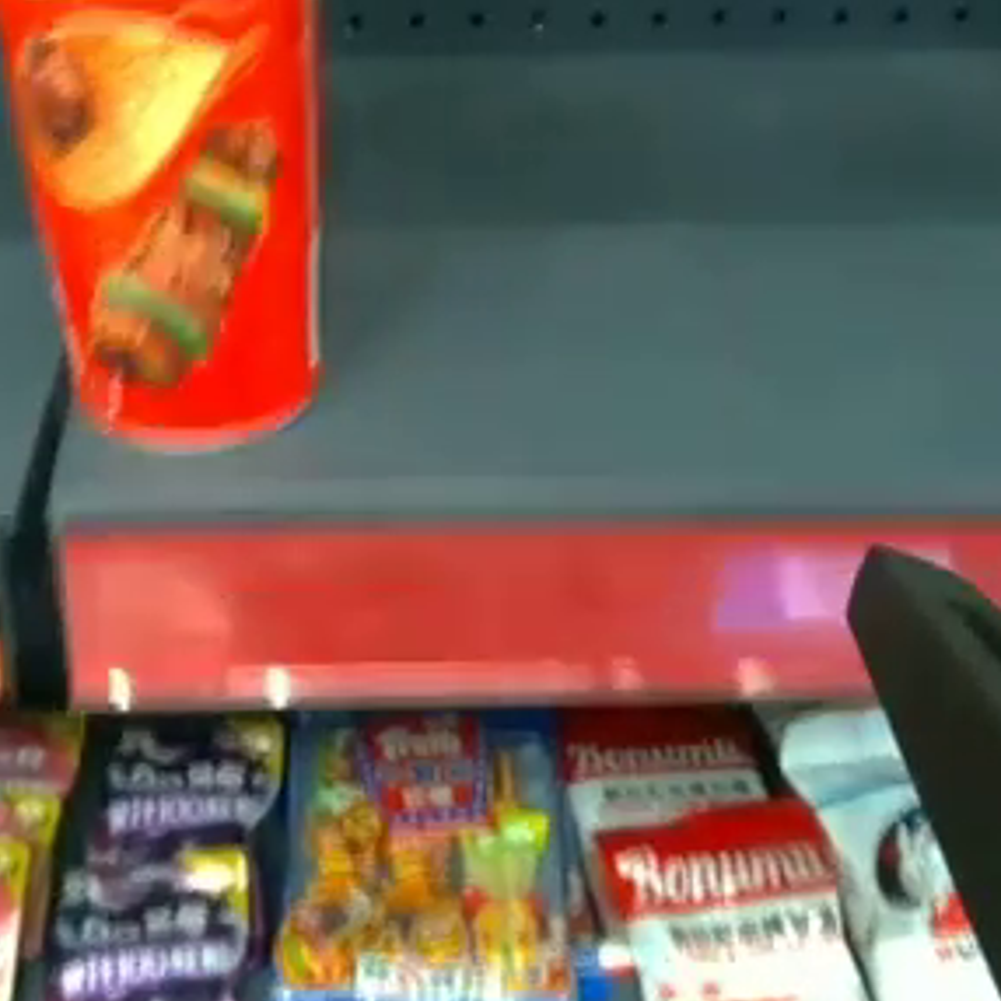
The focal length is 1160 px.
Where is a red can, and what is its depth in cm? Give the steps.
Position in the image: (166, 211)
Endpoints: (36, 215), (316, 215)
Size in pixels = 316 − 36 = 280 px
True size ≈ 6.1 cm
Distance = focal length × true size / size in pixels = 1160 × 6.1 / 280 = 25.3 cm
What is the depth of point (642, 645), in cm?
26.8
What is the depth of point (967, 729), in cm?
10.8
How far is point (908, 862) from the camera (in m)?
0.620
